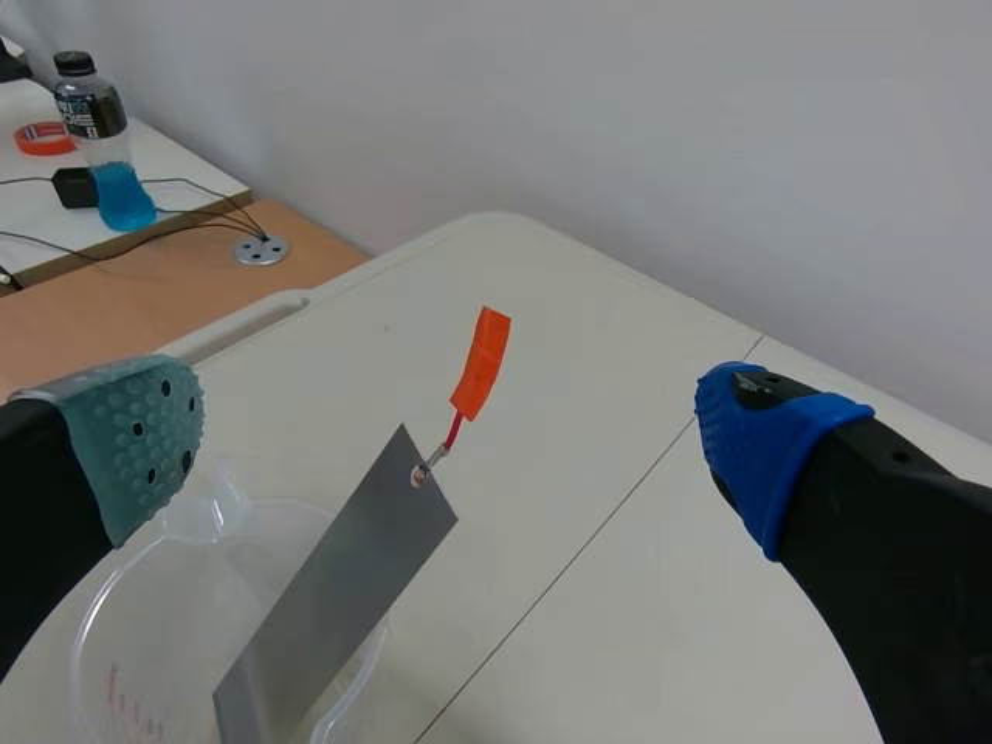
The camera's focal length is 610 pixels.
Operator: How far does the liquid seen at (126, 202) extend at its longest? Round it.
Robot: 9 cm
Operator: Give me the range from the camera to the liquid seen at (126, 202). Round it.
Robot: 84 cm
